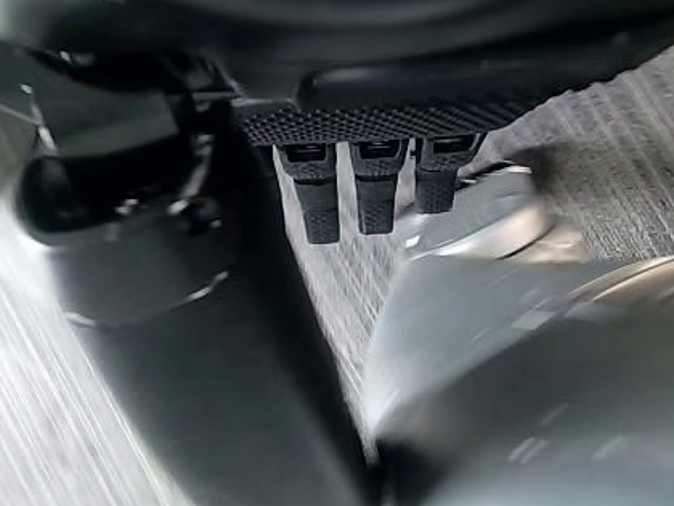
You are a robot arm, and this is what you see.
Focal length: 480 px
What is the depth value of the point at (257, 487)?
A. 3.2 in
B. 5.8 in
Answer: A
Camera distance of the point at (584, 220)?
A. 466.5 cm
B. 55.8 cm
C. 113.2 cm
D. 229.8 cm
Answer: B
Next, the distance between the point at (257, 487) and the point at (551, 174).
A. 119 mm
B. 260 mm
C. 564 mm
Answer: C
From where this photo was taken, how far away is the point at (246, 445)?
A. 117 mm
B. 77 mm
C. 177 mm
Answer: B
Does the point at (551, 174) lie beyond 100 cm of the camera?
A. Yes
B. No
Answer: B
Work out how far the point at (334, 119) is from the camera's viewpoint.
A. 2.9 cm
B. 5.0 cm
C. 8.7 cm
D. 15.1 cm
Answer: C
